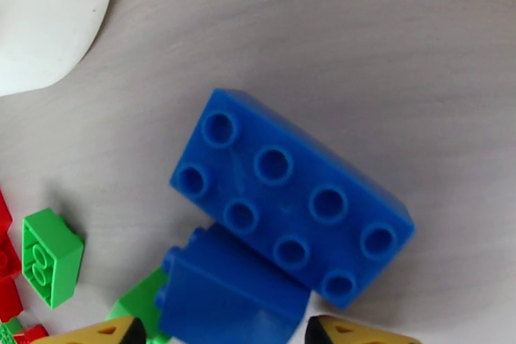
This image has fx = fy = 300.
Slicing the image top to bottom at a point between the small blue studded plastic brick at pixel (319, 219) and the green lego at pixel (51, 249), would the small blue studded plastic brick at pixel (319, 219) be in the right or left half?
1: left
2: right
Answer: 2: right
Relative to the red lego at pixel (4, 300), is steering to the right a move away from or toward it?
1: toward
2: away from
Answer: 2: away from
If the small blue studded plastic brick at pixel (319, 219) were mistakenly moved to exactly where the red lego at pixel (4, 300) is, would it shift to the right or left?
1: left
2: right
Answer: 1: left
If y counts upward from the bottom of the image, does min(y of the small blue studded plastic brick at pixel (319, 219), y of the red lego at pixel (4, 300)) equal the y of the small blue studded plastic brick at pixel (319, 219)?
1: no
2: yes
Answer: 1: no
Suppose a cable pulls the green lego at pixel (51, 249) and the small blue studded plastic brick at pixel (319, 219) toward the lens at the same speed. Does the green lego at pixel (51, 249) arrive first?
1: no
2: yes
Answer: 1: no
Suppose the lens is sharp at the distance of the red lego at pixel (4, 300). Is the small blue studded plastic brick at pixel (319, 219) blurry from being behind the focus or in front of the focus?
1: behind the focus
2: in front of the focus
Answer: 2: in front of the focus
